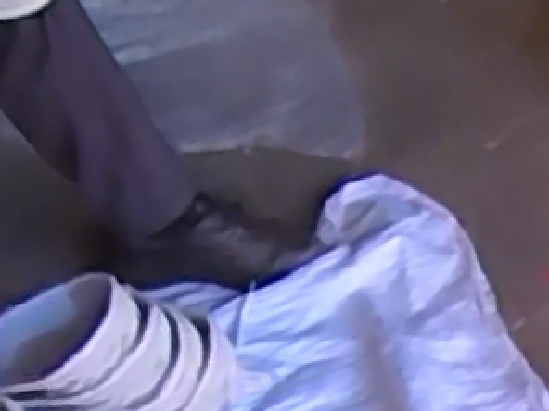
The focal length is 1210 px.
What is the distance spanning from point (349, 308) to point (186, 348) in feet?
0.77

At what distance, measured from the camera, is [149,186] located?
1.40 meters

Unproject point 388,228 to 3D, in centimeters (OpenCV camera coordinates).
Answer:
(13.2, 2.7, 140.4)

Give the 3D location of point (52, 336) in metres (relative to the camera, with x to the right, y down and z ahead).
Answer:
(-0.219, 0.129, 1.181)

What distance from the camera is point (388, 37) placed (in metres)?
1.61

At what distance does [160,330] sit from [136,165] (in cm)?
27.6

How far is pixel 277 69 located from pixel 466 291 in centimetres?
41.0

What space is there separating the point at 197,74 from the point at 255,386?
1.648ft

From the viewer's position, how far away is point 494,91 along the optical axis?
5.186 ft

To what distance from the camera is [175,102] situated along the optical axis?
1593 mm

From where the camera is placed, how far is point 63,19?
3.552 feet

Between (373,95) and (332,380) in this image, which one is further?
(373,95)

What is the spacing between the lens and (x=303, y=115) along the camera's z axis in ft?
5.11

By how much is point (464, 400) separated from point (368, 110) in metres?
0.46

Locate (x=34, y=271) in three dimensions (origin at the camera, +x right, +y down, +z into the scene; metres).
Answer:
(-0.266, 0.073, 1.329)

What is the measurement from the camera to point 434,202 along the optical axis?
1.46m

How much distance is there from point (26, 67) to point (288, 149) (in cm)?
50.8

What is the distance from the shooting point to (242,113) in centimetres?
155.1

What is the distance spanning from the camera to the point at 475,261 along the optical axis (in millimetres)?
1401
